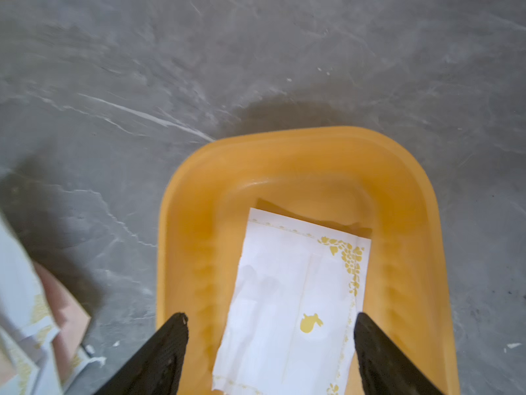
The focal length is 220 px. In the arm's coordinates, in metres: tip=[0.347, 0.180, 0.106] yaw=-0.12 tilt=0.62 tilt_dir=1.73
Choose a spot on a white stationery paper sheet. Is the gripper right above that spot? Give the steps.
White stationery paper sheet: at (287, 344)
Going straight down, the gripper lands at: (286, 279)
Offset right in the picture ≈ 0.000 m
Offset up in the picture ≈ -0.047 m
Picture right, in the arm's axes = (cos(yaw), sin(yaw)) = (cos(-0.12), sin(-0.12)) = (0.993, -0.120)
Picture up, in the arm's axes = (-sin(yaw), cos(yaw)) = (0.120, 0.993)
Move = offset right × picture right + offset up × picture up = 0.000 × (0.993, -0.120) + (-0.047) × (0.120, 0.993) = (-0.006, -0.047) m
New position = tip + move = (0.347, 0.180) + (-0.006, -0.047) = (0.341, 0.133) m
Distance to move = √((-0.006)² + (-0.047)²) = 0.047 m
Lined up (within 0.02 m)? 0.047 ≥ 0.02, so no
